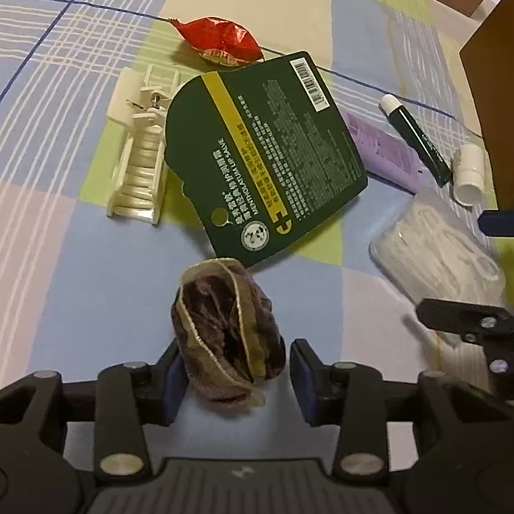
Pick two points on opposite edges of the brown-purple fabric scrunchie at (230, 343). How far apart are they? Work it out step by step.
Physical size ≈ 3.3 cm
Opposite edges: (180, 349), (273, 319)
Size in the image = √((273 − 180)² + (349 − 319)²) = 98 px
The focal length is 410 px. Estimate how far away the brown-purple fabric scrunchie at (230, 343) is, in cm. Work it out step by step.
Distance from the camera = focal length × physical size / size in the image = 410 × 3.3 / 98 = 13.8 cm
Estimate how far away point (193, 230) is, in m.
0.207
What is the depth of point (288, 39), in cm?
30.2
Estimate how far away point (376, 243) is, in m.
0.236
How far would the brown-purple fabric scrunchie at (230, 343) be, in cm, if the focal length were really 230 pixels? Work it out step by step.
Distance from the camera = focal length × physical size / size in the image = 230 × 3.3 / 98 = 7.7 cm
